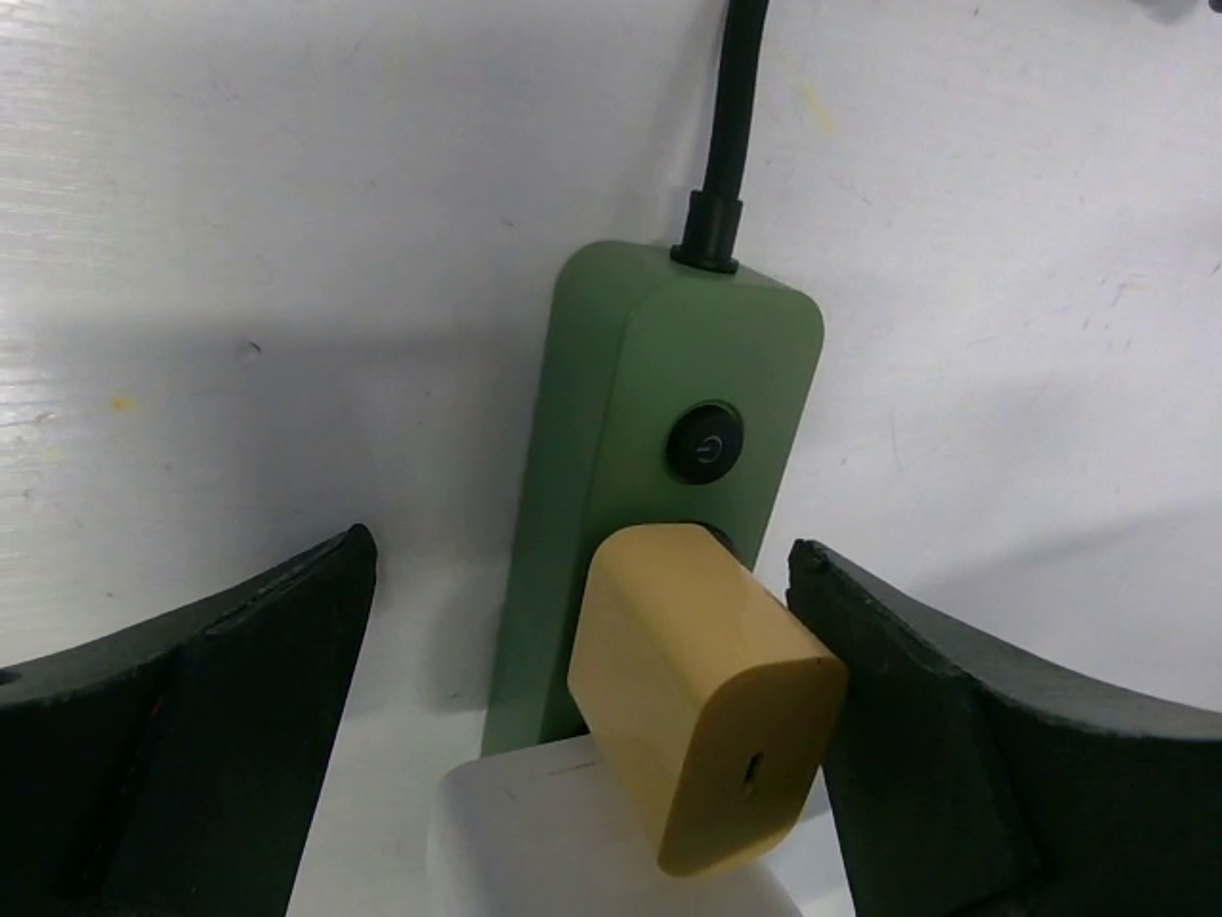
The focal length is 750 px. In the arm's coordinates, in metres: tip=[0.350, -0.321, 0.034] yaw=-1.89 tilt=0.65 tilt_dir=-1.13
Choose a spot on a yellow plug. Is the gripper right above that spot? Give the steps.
Yellow plug: at (707, 696)
Going straight down, the gripper lands at: (578, 552)
Gap right in the picture ≈ -0.006 m (measured in the arm's xy plane; from this camera angle, the point appears right of the landing spot)
Gap up in the picture ≈ 0.010 m (measured in the arm's xy plane; from this camera angle, the point appears below the landing spot)
Picture right, in the arm's axes = (cos(yaw), sin(yaw)) = (cos(-1.89), sin(-1.89)) = (-0.314, -0.949)
Picture up, in the arm's axes = (-sin(yaw), cos(yaw)) = (0.949, -0.314)
Move = gap right · picture right + gap up · picture up = -0.006 · (-0.314, -0.949) + 0.010 · (0.949, -0.314) = (0.011, 0.003) m
Goal = tip + move = (0.350, -0.321) + (0.011, 0.003) = (0.361, -0.318) m
Length of the move = √(0.011² + 0.003²) = 0.011 m
Lined up (within 0.02 m)? 0.011 < 0.02, so yes
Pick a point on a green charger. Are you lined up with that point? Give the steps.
Green charger: at (680, 354)
Going straight down, the gripper lands at: (578, 552)
Gap right in the picture ≈ 0.016 m
Gap up in the picture ≈ 0.041 m
Picture right, in the arm's axes = (cos(yaw), sin(yaw)) = (cos(-1.89), sin(-1.89)) = (-0.314, -0.949)
Picture up, in the arm's axes = (-sin(yaw), cos(yaw)) = (0.949, -0.314)
Move = gap right · picture right + gap up · picture up = 0.016 · (-0.314, -0.949) + 0.041 · (0.949, -0.314) = (0.034, -0.028) m
Goal = tip + move = (0.350, -0.321) + (0.034, -0.028) = (0.384, -0.349) m
Length of the move = √(0.034² + (-0.028)²) = 0.044 m
Lined up (within 0.02 m)? 0.044 ≥ 0.02, so no
